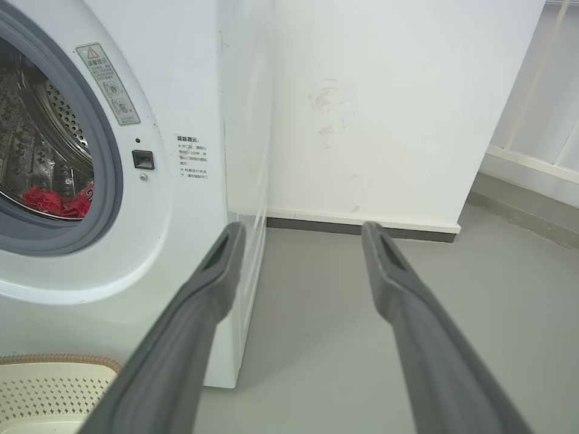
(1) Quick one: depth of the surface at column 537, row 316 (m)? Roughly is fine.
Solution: ~0.80 metres.
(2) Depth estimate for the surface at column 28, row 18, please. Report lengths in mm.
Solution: ~274 millimetres.
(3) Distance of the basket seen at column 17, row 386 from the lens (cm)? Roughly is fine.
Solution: ~49 centimetres.
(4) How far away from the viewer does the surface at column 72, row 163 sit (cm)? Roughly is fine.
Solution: ~71 centimetres.
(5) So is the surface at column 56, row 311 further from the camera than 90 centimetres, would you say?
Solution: No.
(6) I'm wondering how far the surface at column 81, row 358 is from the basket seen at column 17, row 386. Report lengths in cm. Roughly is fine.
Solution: ~13 centimetres.
